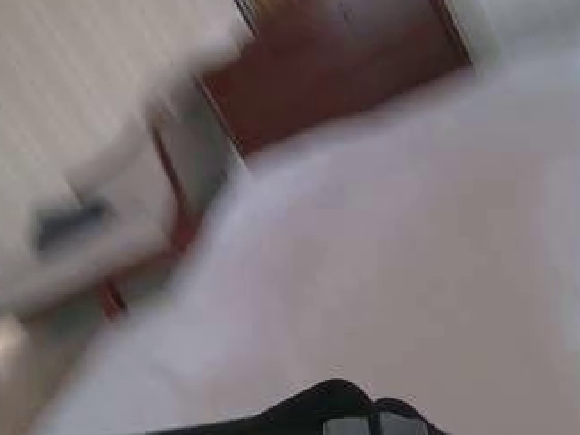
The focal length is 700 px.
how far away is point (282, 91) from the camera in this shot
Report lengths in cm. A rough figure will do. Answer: 322 cm
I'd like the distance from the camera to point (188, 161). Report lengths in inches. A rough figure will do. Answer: 130 in
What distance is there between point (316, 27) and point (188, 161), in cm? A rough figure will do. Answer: 84 cm
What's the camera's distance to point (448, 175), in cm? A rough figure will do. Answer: 113 cm
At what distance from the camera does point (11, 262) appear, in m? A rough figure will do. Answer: 4.46 m
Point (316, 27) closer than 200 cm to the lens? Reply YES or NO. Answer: NO
